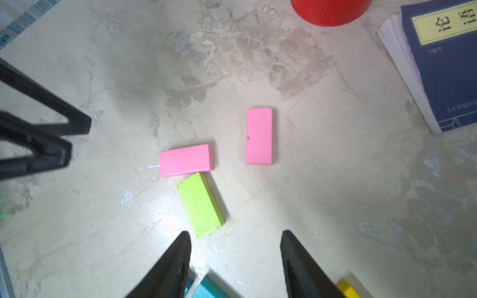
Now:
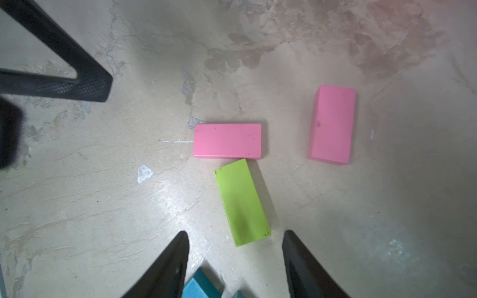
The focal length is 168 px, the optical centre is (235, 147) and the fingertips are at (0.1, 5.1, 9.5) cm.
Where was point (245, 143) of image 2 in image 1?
[198, 160]
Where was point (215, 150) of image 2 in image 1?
[177, 169]
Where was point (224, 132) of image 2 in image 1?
[182, 154]
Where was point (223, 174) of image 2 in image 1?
[184, 186]
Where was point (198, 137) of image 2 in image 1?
[163, 162]
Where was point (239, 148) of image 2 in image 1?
[194, 165]
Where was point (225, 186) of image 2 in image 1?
[186, 196]
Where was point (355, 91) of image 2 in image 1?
[272, 109]
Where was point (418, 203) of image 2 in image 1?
[327, 184]
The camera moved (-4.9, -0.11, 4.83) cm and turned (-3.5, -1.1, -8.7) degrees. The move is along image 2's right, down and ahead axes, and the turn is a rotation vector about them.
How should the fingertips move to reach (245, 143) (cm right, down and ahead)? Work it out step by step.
Match in image 1: (198, 160)
Lens distortion: small
Corrected for the turn = (198, 160) rotated by (3.5, 1.1, 8.7) degrees = (201, 144)
Parallax in x = 201 - 245 = -44 px
Pixels from centre = 201 - 235 = -34 px
Depth = (focal length · move right - pixels from centre · move ahead) / parallax = (168 · (-4.9) - (-34) · 4.83) / (-44) = (-823.2 - (-164.22)) / (-44) = -658.98 / (-44) = 15.0 cm
Right of the camera = (x - centre x) · depth / focal length = (245 - 235) · 15.0 / 168 = 0.9 cm
Down from the camera = (y - centre y) · depth / focal length = (143 - 147) · 15.0 / 168 = -0.4 cm
From the fingertips = (right, down, depth) - fingertips = (0.9, -0.4, 15.0) - (0.1, 5.1, 9.5) = (0.8, -5.5, 5.5) cm
Between the fingers? no
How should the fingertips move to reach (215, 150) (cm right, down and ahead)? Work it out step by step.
Match in image 1: (177, 169)
Lens distortion: small
Corrected for the turn = (177, 169) rotated by (3.5, 1.1, 8.7) degrees = (179, 150)
Parallax in x = 179 - 215 = -36 px
Pixels from centre = 179 - 235 = -56 px
Depth = (focal length · move right - pixels from centre · move ahead) / parallax = (168 · (-4.9) - (-56) · 4.83) / (-36) = (-823.2 - (-270.48)) / (-36) = -552.72 / (-36) = 15.4 cm
Right of the camera = (x - centre x) · depth / focal length = (215 - 235) · 15.4 / 168 = -1.8 cm
Down from the camera = (y - centre y) · depth / focal length = (150 - 147) · 15.4 / 168 = 0.3 cm
From the fingertips = (right, down, depth) - fingertips = (-1.8, 0.3, 15.4) - (0.1, 5.1, 9.5) = (-1.9, -4.8, 5.9) cm
Between the fingers? no
